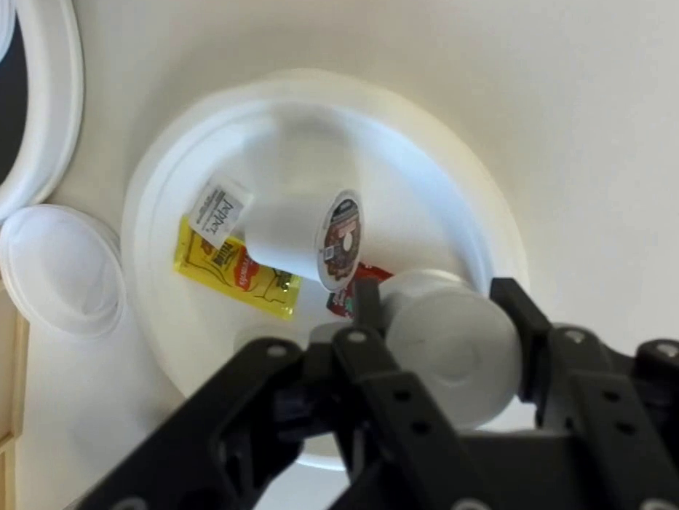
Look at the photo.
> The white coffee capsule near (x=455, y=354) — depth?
14.1 centimetres
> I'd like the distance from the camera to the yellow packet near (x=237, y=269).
30.6 centimetres
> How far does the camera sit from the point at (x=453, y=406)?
14.0 centimetres
